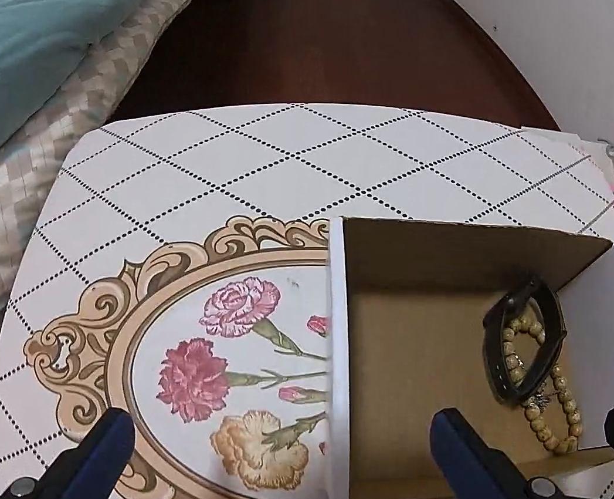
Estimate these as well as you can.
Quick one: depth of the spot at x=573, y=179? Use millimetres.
280 millimetres
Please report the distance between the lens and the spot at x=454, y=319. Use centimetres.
20.5 centimetres
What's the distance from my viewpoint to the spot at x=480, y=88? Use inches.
44.1 inches
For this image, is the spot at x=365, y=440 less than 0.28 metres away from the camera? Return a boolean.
true
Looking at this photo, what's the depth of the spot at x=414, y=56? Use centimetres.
120.0 centimetres
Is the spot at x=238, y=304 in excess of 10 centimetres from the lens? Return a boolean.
true
